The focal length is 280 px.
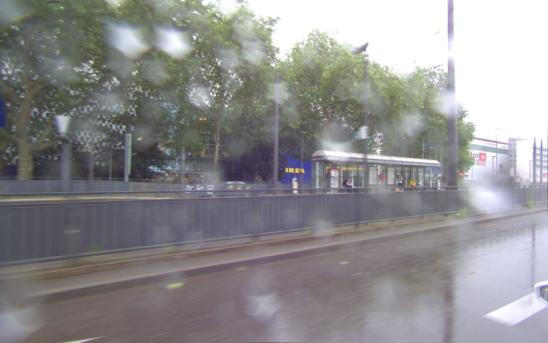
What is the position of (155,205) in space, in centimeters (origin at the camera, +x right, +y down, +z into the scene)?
(-567, 142, 1319)

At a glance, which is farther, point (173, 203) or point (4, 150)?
point (4, 150)

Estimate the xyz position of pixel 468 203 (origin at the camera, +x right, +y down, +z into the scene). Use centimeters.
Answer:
(697, 104, 1018)

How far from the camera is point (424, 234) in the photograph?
7.02m

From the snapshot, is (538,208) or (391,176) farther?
(391,176)

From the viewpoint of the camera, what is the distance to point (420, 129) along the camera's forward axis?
4829 cm

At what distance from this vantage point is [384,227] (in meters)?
7.10

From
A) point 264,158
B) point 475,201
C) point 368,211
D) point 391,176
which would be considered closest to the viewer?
point 368,211

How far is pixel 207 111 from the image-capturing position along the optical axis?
121 feet

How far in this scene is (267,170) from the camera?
1968 inches

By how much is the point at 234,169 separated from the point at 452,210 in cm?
5171

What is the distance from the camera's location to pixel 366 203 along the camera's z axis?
7.07m

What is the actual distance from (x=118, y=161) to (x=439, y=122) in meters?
47.8

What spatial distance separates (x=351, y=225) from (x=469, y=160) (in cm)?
7588

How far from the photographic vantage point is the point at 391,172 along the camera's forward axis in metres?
28.4

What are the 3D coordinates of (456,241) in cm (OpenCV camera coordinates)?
(615, 223, 956)

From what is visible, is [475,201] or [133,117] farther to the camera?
[133,117]

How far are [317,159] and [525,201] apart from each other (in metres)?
13.2

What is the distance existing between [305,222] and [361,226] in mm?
1637

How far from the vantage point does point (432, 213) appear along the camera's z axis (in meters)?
9.07

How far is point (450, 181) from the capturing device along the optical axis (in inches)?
402

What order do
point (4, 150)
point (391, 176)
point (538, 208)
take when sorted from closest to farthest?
point (538, 208) → point (391, 176) → point (4, 150)

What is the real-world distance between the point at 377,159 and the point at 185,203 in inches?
674
